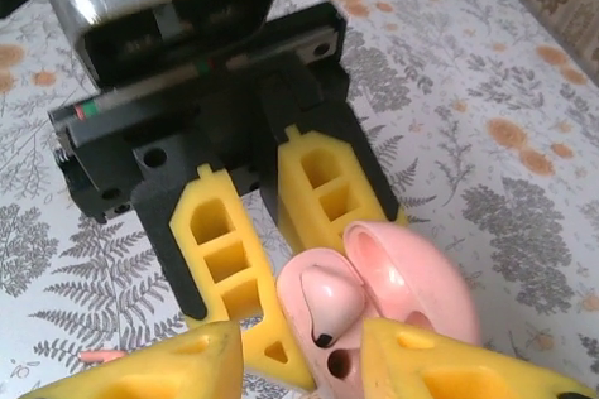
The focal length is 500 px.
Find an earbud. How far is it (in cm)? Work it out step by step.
Pixel: (334, 297)
Edge pixels: (328, 269), (342, 334)
Size in pixels = √((342 − 328)² + (334 − 269)²) = 66 px
Physical size ≈ 1.6 cm
Depth = focal length × physical size ÷ size in pixels = 500 × 1.6 ÷ 66 = 12.1 cm
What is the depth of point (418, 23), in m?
0.61
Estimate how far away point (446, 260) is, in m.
0.12
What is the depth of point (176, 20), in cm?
9.7
